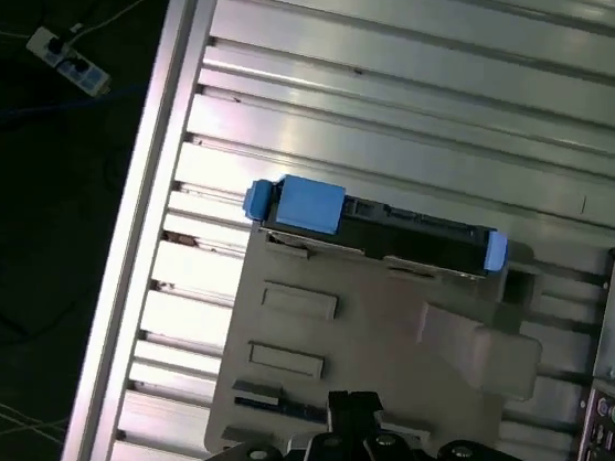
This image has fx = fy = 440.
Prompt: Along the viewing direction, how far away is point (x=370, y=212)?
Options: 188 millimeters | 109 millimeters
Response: 188 millimeters

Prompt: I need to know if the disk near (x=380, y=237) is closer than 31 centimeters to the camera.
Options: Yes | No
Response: Yes

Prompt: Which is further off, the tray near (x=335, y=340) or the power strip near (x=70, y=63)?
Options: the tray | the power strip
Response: the power strip

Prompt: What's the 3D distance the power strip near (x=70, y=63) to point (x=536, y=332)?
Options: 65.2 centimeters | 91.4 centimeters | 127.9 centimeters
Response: 127.9 centimeters

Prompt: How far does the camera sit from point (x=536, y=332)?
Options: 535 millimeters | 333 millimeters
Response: 333 millimeters

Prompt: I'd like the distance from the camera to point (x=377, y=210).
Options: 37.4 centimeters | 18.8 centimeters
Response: 18.8 centimeters

